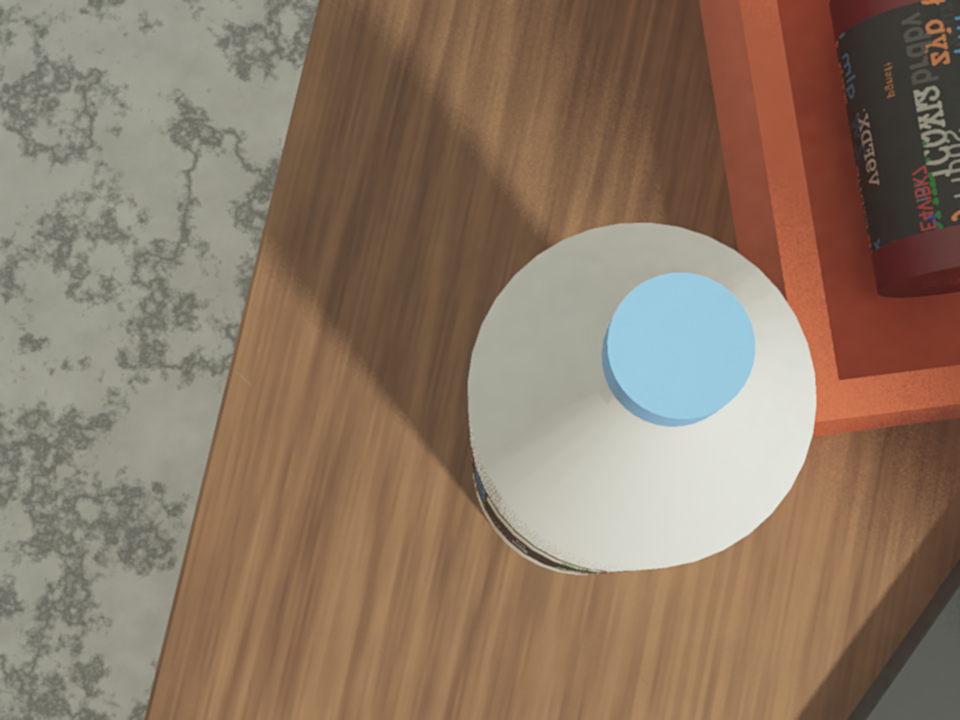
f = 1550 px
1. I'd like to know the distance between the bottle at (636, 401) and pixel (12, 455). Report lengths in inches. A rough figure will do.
roughly 39 inches
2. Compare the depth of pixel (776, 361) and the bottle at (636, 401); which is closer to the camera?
the bottle at (636, 401)
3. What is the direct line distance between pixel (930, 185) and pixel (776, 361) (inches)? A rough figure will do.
roughly 9 inches
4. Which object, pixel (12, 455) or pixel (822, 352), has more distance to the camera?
pixel (12, 455)
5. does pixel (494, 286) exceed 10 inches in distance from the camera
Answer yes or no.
yes
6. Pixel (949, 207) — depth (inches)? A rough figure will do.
roughly 22 inches
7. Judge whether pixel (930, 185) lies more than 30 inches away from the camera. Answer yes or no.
no
